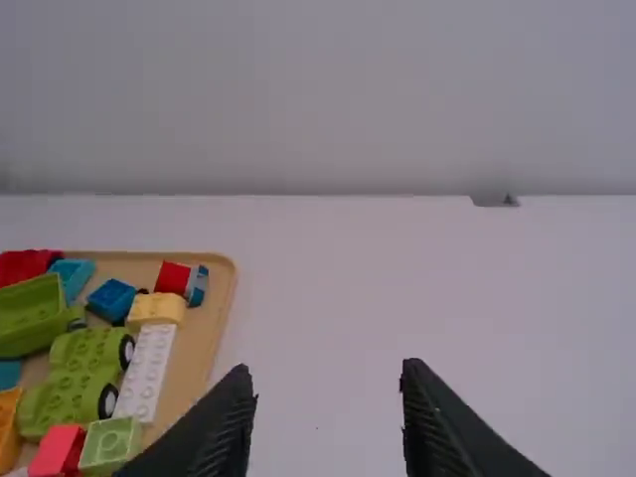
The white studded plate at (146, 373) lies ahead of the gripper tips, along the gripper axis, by 17.4 cm.
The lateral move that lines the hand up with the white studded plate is 15.3 cm to the left.
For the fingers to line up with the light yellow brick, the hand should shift 16.2 cm to the left.
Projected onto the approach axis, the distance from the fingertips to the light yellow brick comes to 23.0 cm.
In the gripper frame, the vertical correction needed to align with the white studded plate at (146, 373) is 17.0 cm down.
